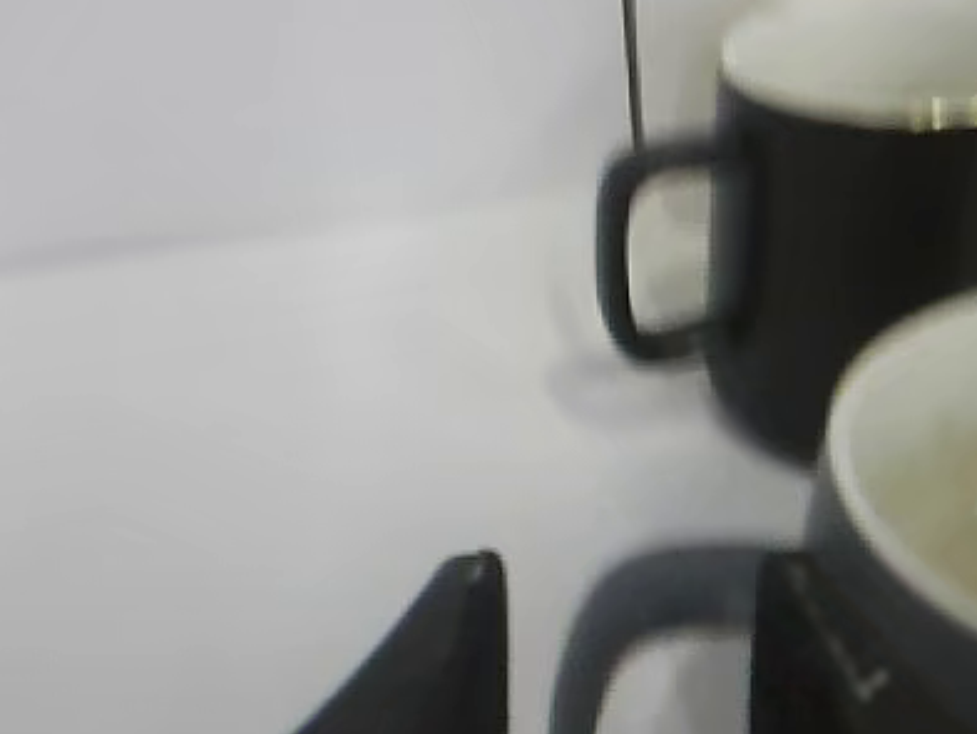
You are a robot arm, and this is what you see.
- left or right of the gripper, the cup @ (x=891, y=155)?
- right
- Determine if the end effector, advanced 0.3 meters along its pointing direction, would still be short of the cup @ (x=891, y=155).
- no
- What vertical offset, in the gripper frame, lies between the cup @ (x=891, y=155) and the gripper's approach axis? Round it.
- 0.02 meters up
